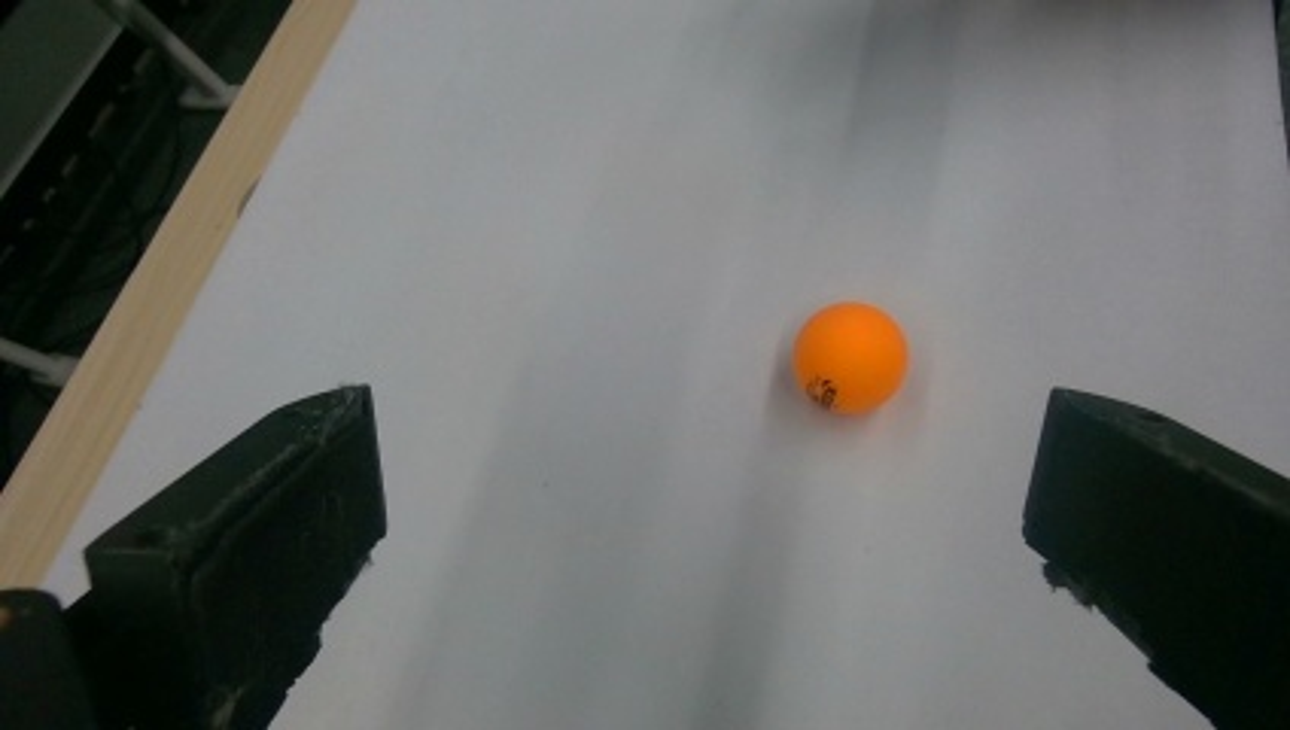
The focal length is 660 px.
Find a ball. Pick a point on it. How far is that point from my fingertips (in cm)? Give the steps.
Where the fingertips would meet: pixel (701, 409), depth ≈ 11.4 cm
Ball: pixel (850, 357), depth ≈ 22.4 cm
Forward = object depth - fingertip depth = 22.4 - 11.4 = 11.0 cm
Right of the fingertips ≈ 6.0 cm
Down from the fingertips ≈ -1.0 cm
Total distance = √(forward² + right² + down²) = √(11.0² + 6.0² + (-1.0)²) = 12.6 cm
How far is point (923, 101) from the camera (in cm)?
30.1
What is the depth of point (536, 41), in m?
0.387
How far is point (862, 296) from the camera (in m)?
0.271
